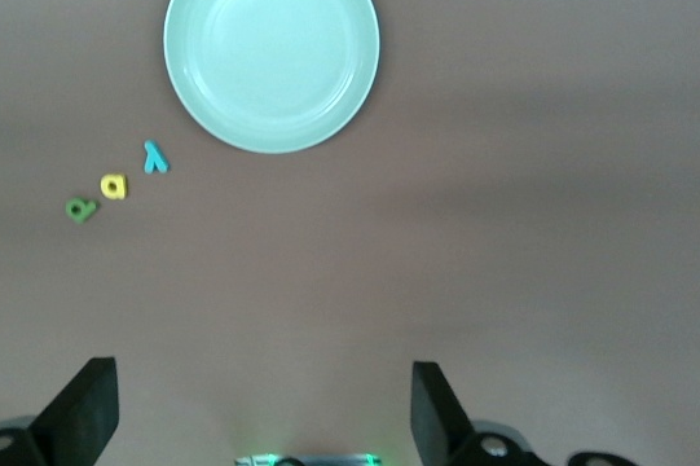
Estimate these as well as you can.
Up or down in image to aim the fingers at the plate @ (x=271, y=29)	up
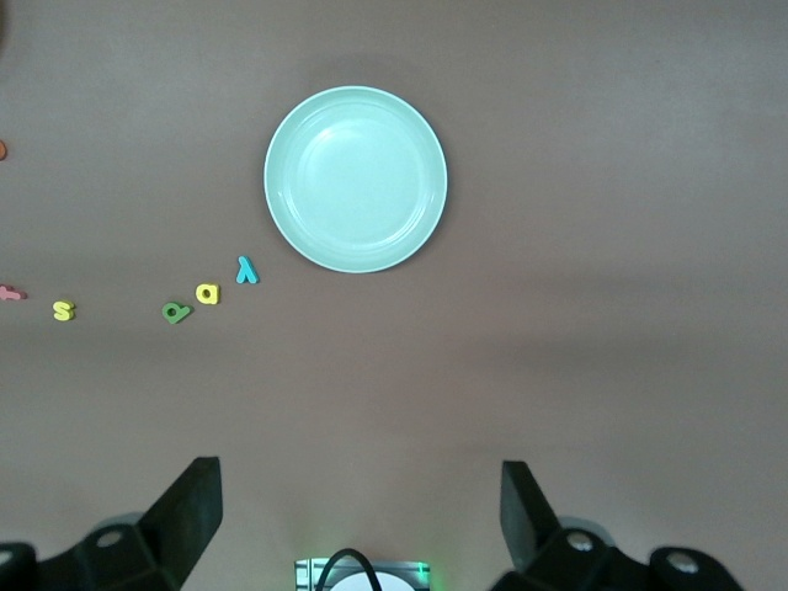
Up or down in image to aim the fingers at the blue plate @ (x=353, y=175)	up
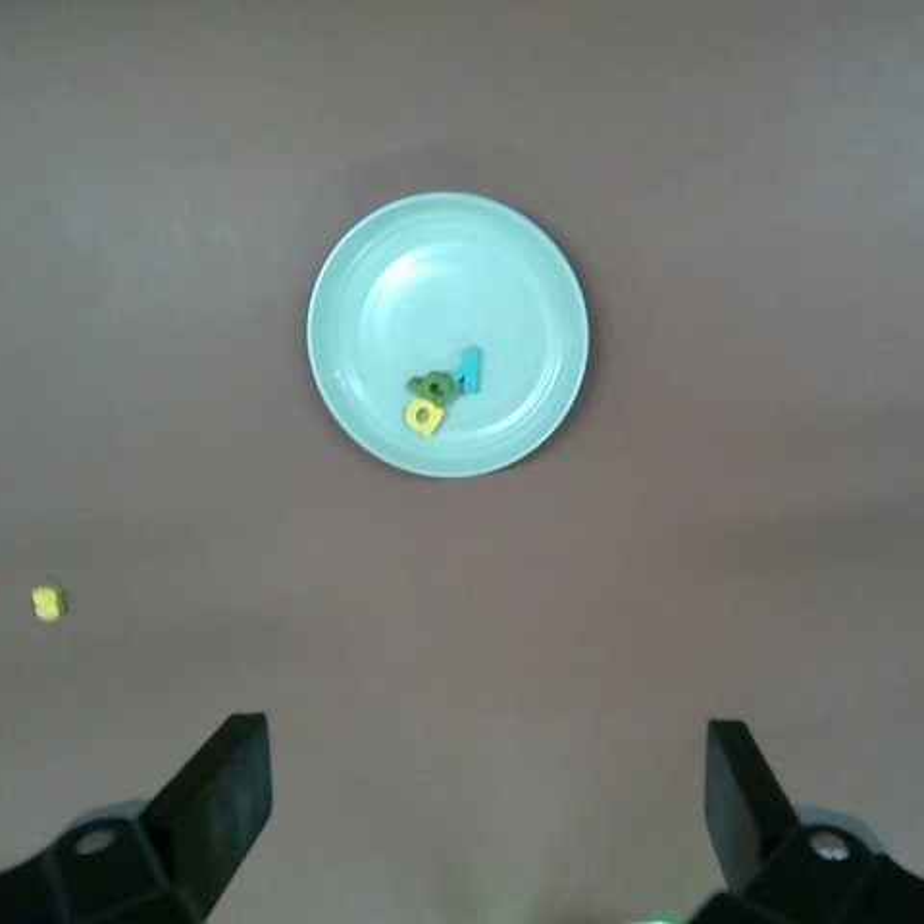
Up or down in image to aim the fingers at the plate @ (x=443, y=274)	up
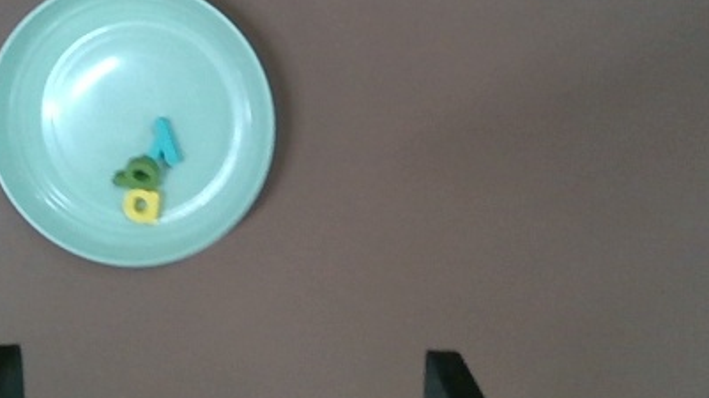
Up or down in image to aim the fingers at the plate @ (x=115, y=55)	up
